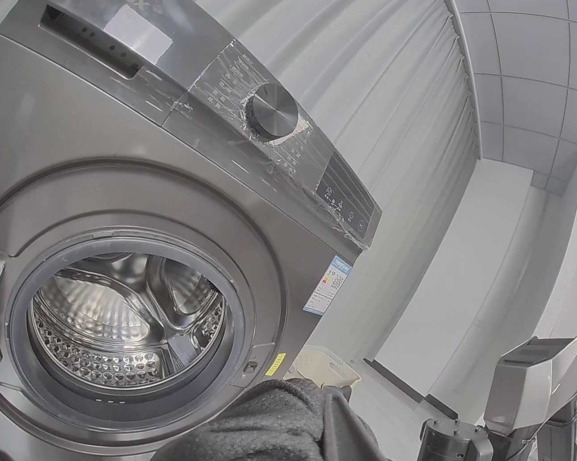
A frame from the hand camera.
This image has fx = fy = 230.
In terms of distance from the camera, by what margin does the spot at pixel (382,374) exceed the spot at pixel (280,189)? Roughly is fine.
around 172 centimeters

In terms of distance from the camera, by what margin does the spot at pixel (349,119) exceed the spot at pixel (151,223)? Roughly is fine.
around 79 centimeters

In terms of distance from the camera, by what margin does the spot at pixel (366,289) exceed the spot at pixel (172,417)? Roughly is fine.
around 132 centimeters

